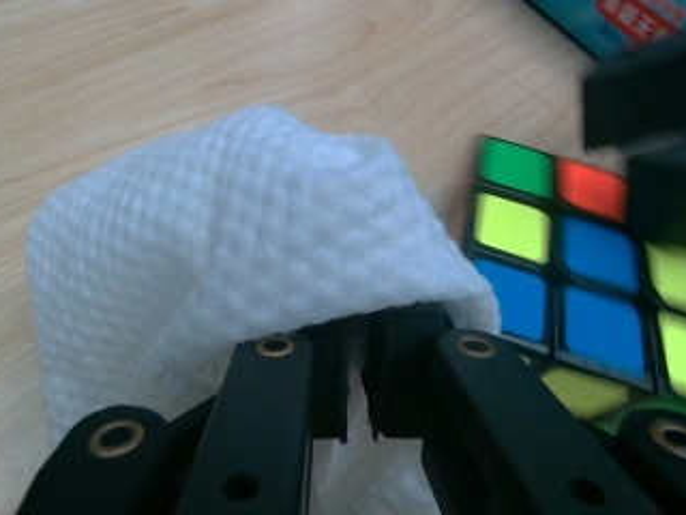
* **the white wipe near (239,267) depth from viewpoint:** 7.3 cm
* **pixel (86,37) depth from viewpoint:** 20.1 cm
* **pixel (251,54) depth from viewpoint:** 21.2 cm
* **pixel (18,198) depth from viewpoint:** 15.0 cm
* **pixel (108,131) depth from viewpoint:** 17.3 cm
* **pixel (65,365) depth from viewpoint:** 9.3 cm
